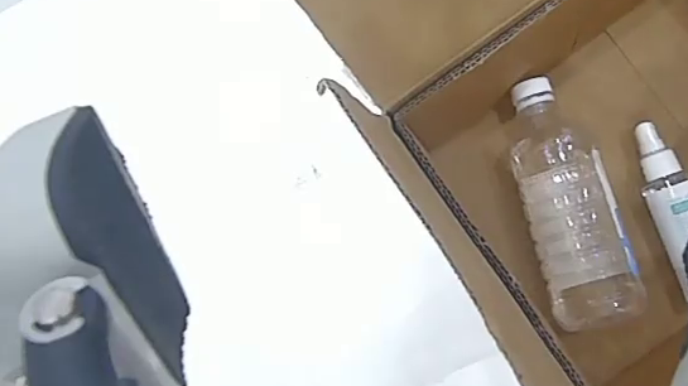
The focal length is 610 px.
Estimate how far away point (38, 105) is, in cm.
54.0
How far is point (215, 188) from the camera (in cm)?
51.2
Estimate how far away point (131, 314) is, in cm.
9.1
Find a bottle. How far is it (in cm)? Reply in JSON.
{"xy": [585, 254], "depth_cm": 41.7}
